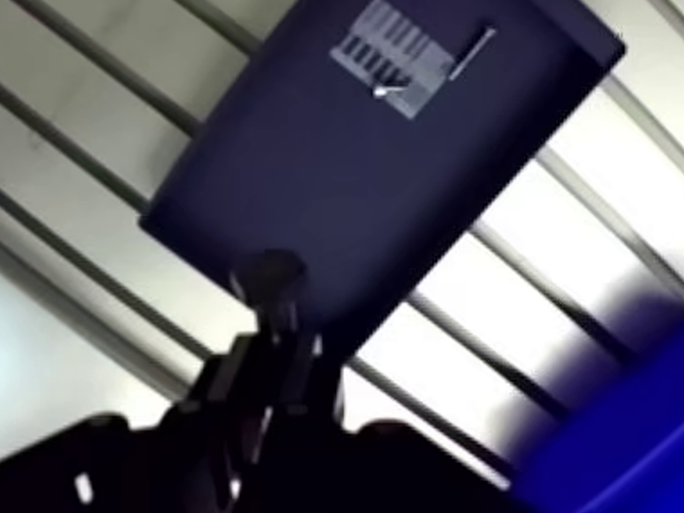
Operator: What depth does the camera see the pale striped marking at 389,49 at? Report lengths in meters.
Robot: It's 0.311 meters away.
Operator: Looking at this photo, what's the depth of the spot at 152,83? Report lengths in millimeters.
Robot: I'd estimate 333 millimeters.
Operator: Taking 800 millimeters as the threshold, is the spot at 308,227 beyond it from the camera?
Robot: No
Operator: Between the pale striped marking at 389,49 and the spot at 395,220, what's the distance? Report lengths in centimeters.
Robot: Just about 8.4 centimeters.
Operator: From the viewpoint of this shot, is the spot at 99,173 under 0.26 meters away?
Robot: No
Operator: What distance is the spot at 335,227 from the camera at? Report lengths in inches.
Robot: About 13.5 inches.
